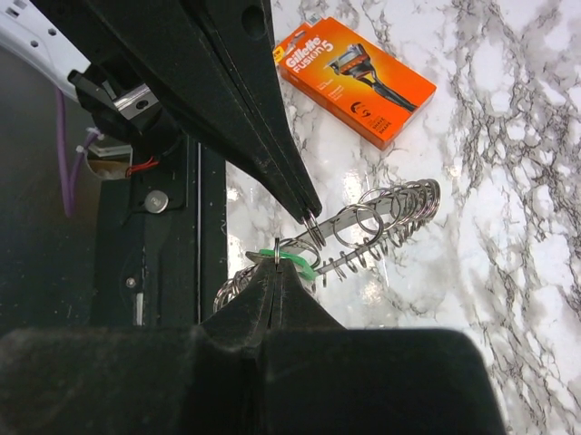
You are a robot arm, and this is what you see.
(1) For this image, determine the depth of the spot at pixel (535, 159). Use centimeters. Number only.
Solution: 41.7
(2) Could you estimate how far the spot at pixel (464, 81) is from the camera in centimeters? Number only.
Solution: 45.6
(3) please estimate depth for the spot at pixel (45, 184)
Use centimeters. Number only.
Solution: 46.6
(4) Distance between the spot at pixel (464, 81) and the spot at pixel (152, 190) please
Use centimeters. Number only.
Solution: 42.3
(5) The spot at pixel (251, 95) vs the spot at pixel (152, 190), which is nearer the lens?
Solution: spot at pixel (251, 95)
(6) From this vantage point, how far off is the spot at pixel (68, 307) in centimeters? Number only.
Solution: 41.4
(7) Depth of the spot at pixel (411, 140) from the viewer in centimeters? Number only.
Solution: 43.9
